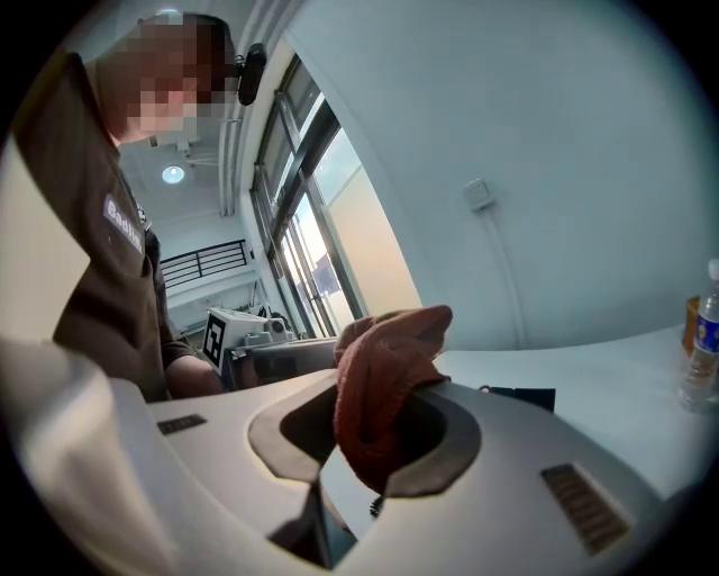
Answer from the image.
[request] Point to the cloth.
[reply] (382, 361)
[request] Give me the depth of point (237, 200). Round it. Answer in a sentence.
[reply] Along the camera's viewing axis, point (237, 200) is 13 ft out.
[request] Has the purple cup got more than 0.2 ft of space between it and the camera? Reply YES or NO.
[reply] I can't see the purple cup here.
